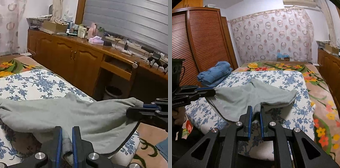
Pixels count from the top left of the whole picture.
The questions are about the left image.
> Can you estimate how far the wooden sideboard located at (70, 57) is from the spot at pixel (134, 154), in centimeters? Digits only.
144.6
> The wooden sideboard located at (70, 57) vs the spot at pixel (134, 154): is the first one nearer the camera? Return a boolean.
False
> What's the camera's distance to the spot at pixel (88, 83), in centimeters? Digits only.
154.5
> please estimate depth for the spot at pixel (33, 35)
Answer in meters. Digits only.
1.927
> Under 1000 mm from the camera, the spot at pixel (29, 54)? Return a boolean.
False
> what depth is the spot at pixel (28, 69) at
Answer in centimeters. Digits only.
114.4
